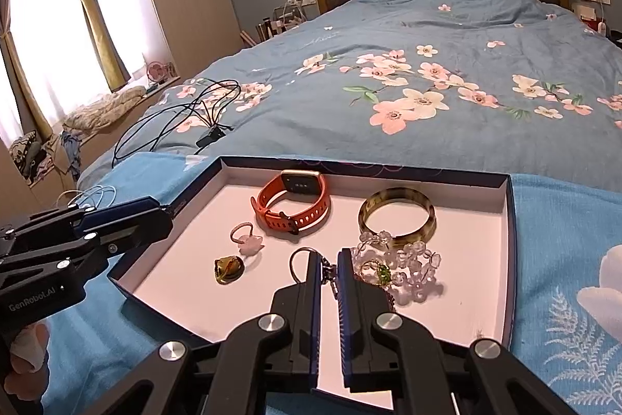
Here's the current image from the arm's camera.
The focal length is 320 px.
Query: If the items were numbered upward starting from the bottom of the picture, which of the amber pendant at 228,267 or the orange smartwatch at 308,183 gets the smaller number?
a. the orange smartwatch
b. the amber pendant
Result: b.
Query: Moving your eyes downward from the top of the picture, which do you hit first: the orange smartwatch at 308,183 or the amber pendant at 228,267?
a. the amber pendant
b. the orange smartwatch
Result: b.
